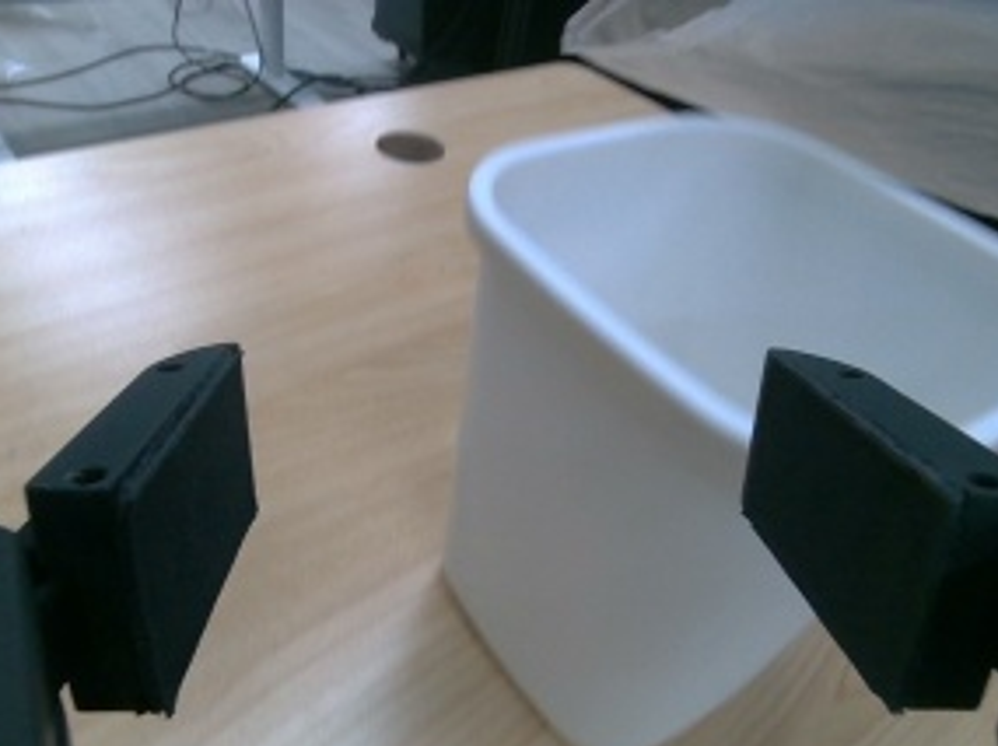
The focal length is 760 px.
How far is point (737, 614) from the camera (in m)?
0.19
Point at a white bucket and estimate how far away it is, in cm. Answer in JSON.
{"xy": [698, 243], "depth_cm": 24.8}
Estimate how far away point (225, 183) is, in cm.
46.6
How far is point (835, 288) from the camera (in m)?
0.23
